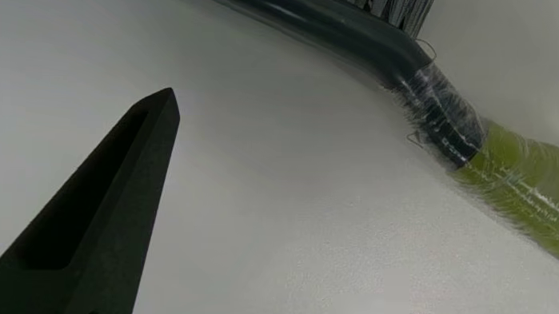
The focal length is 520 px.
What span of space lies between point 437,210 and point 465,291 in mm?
32

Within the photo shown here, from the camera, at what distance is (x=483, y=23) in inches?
6.81

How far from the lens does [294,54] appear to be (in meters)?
0.182

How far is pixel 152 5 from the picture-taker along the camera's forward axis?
18.6 cm

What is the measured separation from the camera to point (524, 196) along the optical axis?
15.0 cm

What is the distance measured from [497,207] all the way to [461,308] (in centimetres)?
5.2

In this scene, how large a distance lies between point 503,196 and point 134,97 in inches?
5.12

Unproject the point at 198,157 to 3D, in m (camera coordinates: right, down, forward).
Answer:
(-0.028, 0.000, 0.191)

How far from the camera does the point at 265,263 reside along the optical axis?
0.193 metres

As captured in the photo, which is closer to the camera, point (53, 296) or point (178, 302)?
point (53, 296)

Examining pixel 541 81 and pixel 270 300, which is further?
pixel 270 300

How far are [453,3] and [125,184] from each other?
132 mm

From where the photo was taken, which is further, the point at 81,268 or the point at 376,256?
the point at 376,256

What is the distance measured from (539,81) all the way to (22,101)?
0.608ft

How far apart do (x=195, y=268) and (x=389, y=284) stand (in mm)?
72

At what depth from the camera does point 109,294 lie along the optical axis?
86 millimetres

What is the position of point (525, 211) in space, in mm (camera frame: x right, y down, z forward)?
(75, 17, 151)

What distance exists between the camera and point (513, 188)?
0.150m

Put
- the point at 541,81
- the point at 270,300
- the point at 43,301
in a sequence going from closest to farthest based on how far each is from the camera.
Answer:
the point at 43,301, the point at 541,81, the point at 270,300

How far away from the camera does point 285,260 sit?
19.2 cm

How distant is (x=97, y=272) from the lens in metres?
0.081

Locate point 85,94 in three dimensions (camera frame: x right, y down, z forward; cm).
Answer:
(-6.9, -2.3, 19.2)

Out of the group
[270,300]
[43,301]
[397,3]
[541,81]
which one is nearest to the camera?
[43,301]
